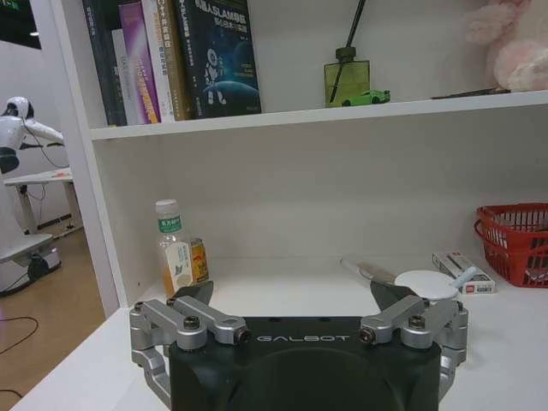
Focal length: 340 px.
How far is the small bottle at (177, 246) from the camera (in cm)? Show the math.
Real size: about 5.6 cm
Edge pixels: (158, 248), (190, 246)
Size in the image = sqrt((190 - 158)^2 + (248 - 246)^2) = 32 px
Depth = focal length * real size / size in the image = 340 * 5.6 / 32 = 59.5 cm
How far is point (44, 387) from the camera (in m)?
0.452
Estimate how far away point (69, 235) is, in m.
3.718
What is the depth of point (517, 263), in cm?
58.5
